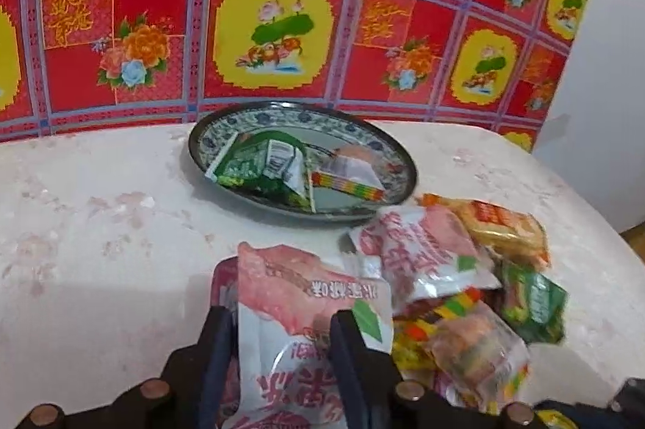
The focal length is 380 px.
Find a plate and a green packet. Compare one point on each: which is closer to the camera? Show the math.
Plate: pixel (321, 129), depth ~ 33.9 cm
Green packet: pixel (263, 165), depth ~ 22.1 cm
Depths: 22.1 < 33.9
Closer to the camera: green packet
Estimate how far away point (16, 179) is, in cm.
23.5
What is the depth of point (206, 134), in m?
0.292
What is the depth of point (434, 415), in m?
0.067
